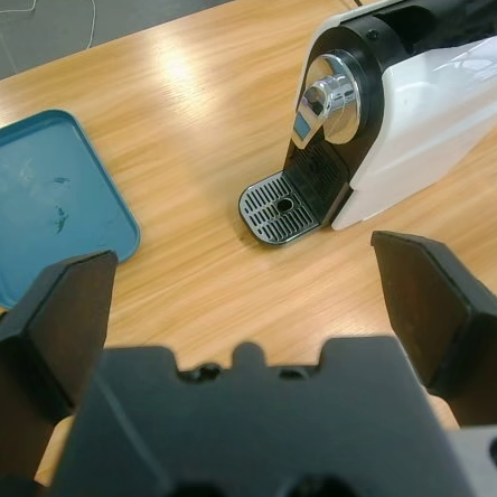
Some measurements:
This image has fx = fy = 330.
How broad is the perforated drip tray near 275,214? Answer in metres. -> 0.073 metres.
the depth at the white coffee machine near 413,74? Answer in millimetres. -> 222 millimetres.
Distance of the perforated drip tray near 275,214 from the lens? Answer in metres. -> 0.391 metres.
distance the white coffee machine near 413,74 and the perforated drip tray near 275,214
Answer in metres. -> 0.195 metres.
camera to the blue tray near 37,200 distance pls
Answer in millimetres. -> 401 millimetres.
